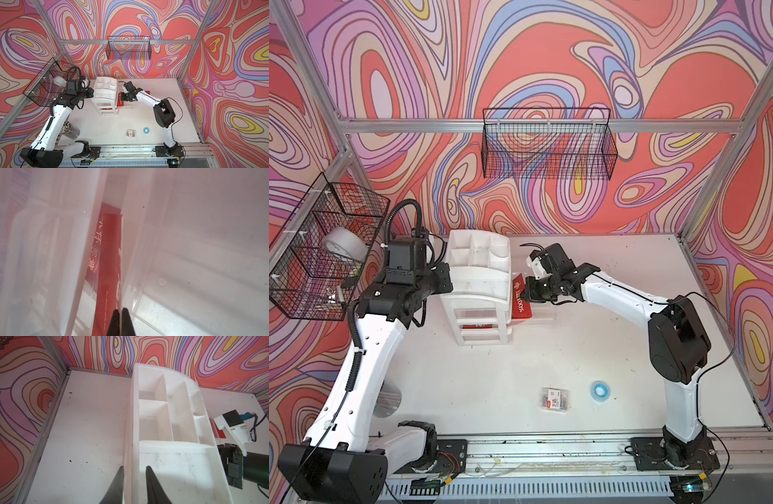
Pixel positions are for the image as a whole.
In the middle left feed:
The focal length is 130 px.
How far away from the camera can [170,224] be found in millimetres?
191

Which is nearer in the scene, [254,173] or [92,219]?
[92,219]

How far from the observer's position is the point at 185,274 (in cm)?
18.7

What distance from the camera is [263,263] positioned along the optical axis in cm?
15.2

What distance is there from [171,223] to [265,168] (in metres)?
0.104

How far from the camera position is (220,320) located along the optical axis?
173 mm

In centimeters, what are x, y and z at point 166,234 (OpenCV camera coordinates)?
(4.4, -2.4, 19.5)

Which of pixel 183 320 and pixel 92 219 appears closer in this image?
pixel 92 219

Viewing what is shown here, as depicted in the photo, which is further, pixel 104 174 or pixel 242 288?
pixel 242 288

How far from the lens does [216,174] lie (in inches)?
6.43

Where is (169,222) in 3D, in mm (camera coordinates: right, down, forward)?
(49, -39, 192)

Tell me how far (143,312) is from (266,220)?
7.17 inches

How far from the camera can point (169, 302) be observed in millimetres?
199

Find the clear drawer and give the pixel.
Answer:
(206,265)

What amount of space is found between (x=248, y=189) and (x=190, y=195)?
0.184 feet

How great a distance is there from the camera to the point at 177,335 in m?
0.196

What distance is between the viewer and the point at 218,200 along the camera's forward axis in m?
0.164
